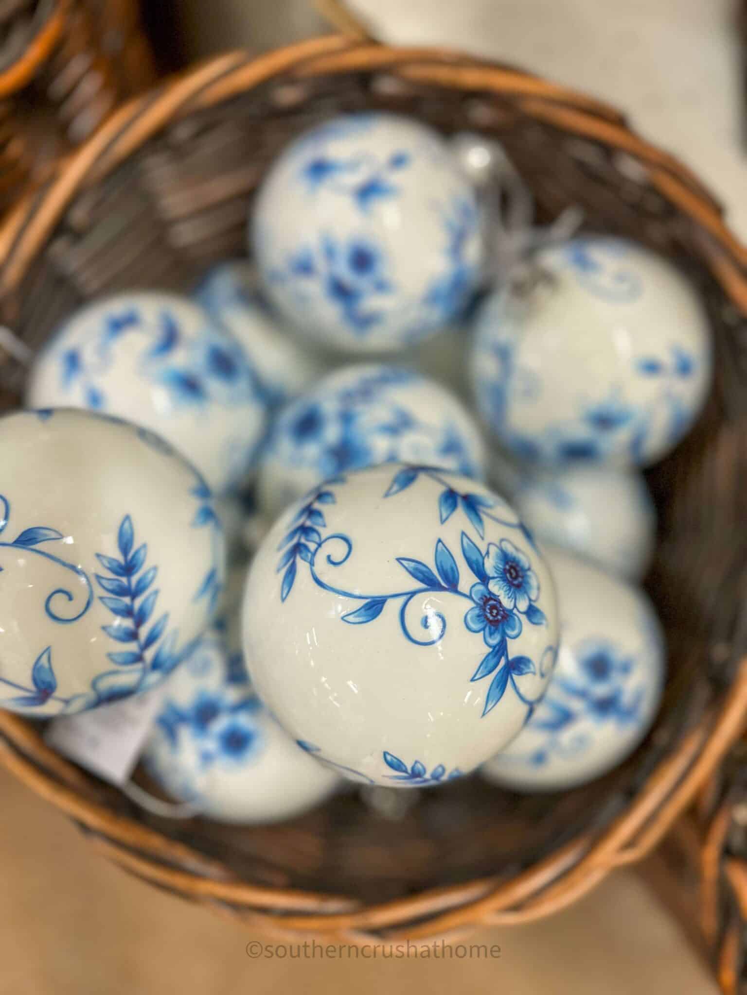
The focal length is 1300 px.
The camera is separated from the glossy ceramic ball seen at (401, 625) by 13.2 inches.
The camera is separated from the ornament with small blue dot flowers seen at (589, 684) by 16.7 inches.
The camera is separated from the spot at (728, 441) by 19.1 inches.
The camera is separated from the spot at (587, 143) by 18.9 inches.
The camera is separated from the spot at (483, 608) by 13.3 inches.
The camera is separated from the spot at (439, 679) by 13.2 inches.
